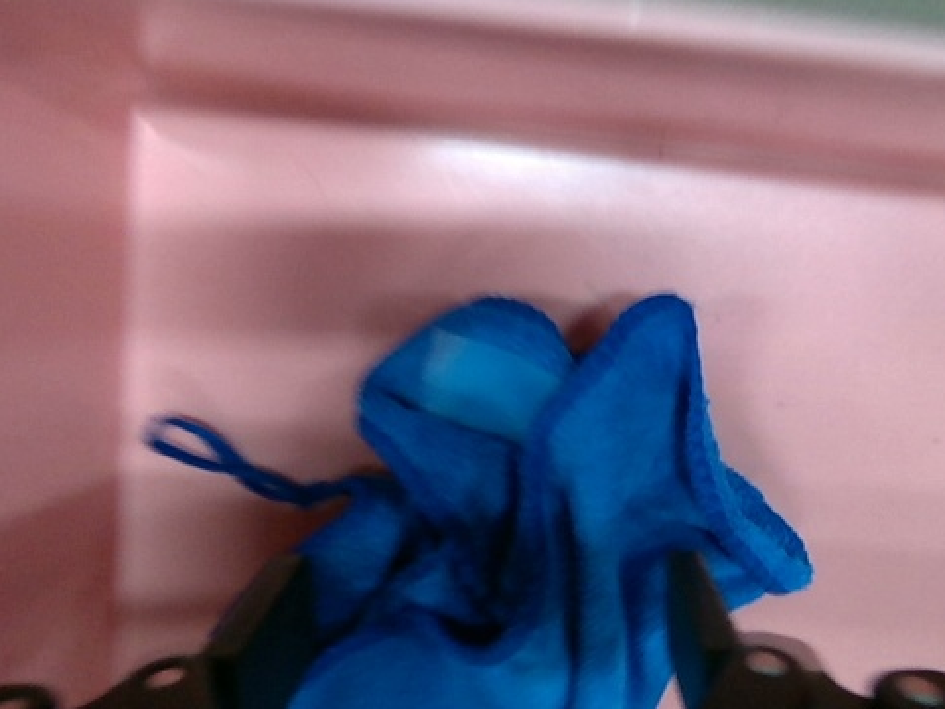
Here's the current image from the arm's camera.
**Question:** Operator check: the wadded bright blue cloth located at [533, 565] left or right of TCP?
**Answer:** That's right.

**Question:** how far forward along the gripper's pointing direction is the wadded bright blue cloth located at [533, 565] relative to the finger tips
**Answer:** About 0.7 inches along the axis.

